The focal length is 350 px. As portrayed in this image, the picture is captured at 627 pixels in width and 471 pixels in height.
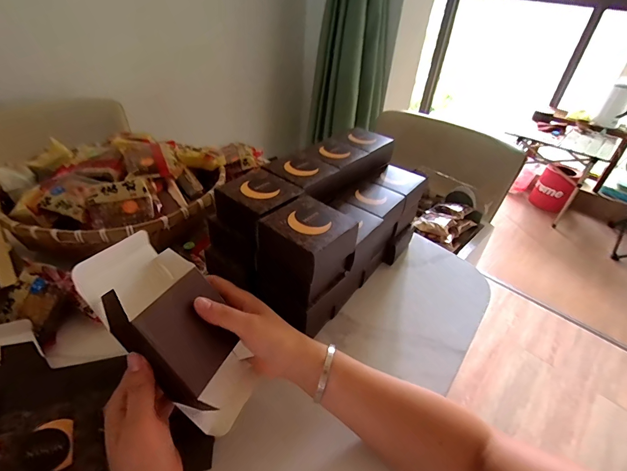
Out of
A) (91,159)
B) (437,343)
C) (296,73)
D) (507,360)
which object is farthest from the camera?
(296,73)

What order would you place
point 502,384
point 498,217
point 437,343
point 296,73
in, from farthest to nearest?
point 498,217 → point 296,73 → point 502,384 → point 437,343

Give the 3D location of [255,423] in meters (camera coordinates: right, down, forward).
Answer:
(-0.064, 0.205, 0.378)

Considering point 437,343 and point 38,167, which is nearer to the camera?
point 437,343

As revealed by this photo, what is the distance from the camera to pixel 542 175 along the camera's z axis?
203.8 cm

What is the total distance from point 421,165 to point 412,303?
553 mm

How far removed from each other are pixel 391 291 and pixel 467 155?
543 millimetres

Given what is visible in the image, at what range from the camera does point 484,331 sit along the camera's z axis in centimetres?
140.4

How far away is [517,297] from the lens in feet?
4.943

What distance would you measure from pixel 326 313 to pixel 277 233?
172 mm

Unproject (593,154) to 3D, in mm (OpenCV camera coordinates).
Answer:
(1434, -415, 1773)

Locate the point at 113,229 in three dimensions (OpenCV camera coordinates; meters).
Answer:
(-0.281, -0.008, 0.486)

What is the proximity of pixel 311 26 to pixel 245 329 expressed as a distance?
5.273 ft

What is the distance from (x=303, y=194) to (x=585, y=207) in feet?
7.182

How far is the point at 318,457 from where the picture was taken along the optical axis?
37.0 cm

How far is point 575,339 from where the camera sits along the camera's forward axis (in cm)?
136.0

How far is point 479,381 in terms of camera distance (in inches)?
47.72

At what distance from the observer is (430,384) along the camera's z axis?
17.58 inches

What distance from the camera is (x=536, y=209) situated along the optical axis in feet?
6.607

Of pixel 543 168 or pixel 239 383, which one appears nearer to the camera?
pixel 239 383

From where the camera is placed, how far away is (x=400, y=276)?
60.9 cm

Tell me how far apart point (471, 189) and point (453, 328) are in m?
0.519

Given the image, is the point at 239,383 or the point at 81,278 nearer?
the point at 81,278
